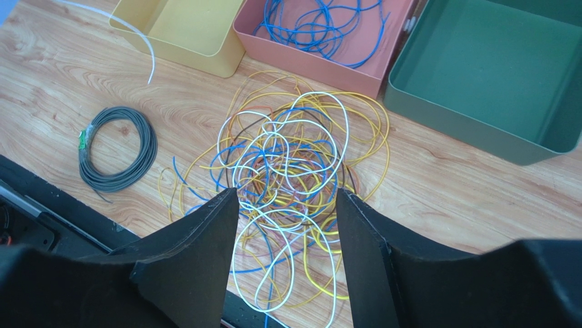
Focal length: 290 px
Prompt: From the camera's point of view, is the table @ <182, 106> more than 0.31m away?
Response: yes

Prompt: Find the distance between the spot at pixel <448, 239> and the camera. No need to be exact.
Response: approx. 0.32m

Prompt: does the spot at pixel <292, 154> sit further than 0.6m away from the lens
Response: no

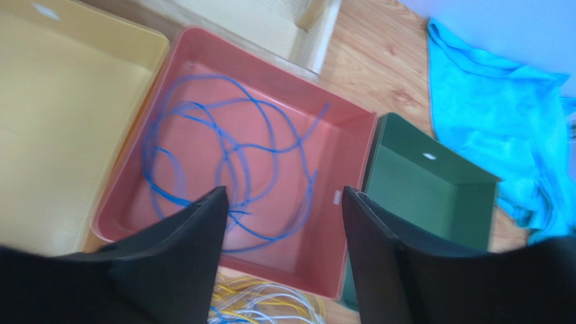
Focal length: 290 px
Prompt: From the camera's point of view, is the spot at pixel <201, 205> more than 0.058m away?
Response: yes

Prompt: Find the distance between the red tray @ <352, 168> and the camera. No need to be exact.
Response: approx. 0.29m

Prompt: does the spot at pixel <224, 74> sit further than 0.14m away from the lens
Response: yes

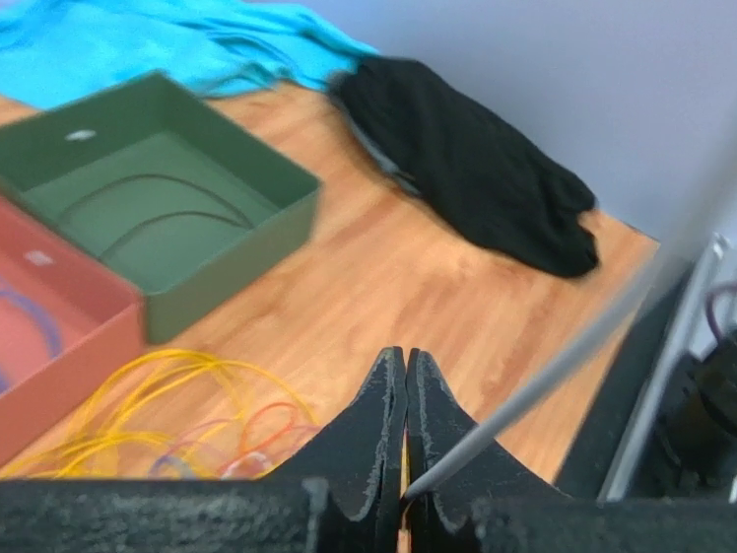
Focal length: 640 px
Prompt: From the camera's point of view, is the spot at pixel <714, 44> more than 0.3m away?
Response: yes

Prompt: Find the distance between the spot at pixel <702, 174> and the camera. No need to be exact.
Response: approx. 0.64m

Prompt: does the spot at pixel <29, 121> sit further than 0.2m away from the lens
Response: yes

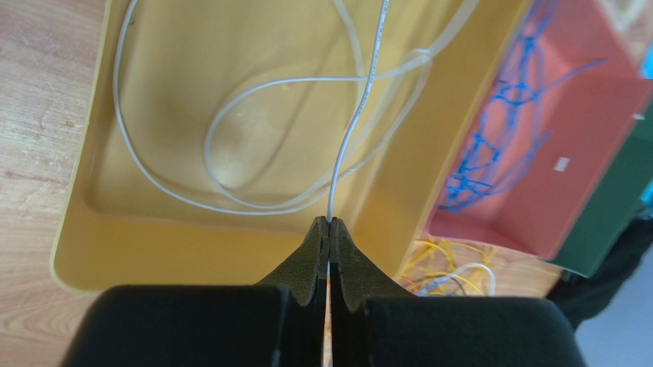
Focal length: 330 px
Prompt: From the camera's point of view, is the yellow bin @ <76, 229> more than 0.06m away?
Response: yes

Prompt: Find the distance between the spot at pixel <476, 52> and the camera. No need to be exact.
Response: approx. 0.20m

Prompt: does the spot at pixel <409, 124> sit further than 0.1m away from the lens
Response: yes

